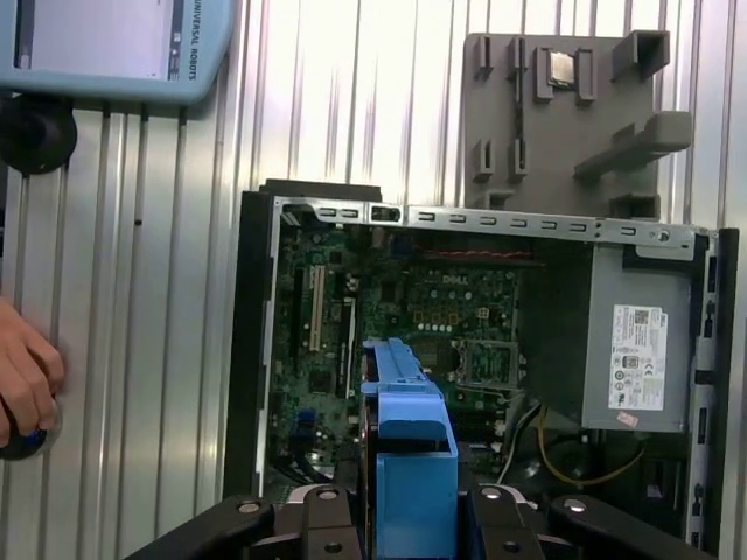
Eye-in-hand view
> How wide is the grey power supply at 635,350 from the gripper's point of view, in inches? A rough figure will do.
I'd say 6in.
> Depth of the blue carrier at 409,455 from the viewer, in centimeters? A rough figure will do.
Roughly 12cm.
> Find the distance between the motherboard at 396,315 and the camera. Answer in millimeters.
It's roughly 482mm from the lens.
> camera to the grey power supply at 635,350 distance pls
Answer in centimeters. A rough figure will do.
Looks like 35cm.
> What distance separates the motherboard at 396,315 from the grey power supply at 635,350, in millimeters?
It comes to 221mm.
